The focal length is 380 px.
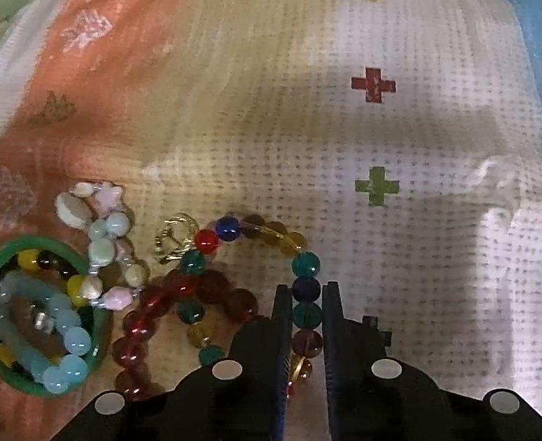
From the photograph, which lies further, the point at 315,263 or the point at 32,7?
the point at 32,7

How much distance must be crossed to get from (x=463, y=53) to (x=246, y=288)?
0.488 feet

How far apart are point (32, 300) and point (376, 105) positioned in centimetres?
18.6

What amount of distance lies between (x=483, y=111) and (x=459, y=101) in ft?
0.040

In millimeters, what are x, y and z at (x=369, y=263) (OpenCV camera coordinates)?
(35, 16, 133)

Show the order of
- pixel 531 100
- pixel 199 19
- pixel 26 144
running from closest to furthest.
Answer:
pixel 531 100, pixel 26 144, pixel 199 19

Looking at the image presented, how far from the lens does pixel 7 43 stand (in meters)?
0.238

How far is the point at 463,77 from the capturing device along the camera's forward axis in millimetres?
151

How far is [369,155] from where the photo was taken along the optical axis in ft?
0.463

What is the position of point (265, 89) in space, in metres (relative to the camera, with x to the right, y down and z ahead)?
(-0.003, -0.060, 0.167)

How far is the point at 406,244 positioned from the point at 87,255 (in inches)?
5.31

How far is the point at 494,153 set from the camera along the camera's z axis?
0.427 feet

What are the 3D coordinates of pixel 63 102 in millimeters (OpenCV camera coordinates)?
(-130, -70, 201)

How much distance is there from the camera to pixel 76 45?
8.47 inches

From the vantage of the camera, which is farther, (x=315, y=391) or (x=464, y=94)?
(x=464, y=94)

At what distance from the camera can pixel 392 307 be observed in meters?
0.127

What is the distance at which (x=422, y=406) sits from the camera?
0.195 ft

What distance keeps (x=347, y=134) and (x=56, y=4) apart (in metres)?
0.271

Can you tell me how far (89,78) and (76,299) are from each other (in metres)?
0.134

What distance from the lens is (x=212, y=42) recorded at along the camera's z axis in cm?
18.6

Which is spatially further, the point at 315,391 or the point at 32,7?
the point at 32,7

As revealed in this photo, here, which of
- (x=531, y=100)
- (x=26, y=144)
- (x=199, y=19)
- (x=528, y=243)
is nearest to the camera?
(x=528, y=243)

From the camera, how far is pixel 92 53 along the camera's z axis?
0.687 ft
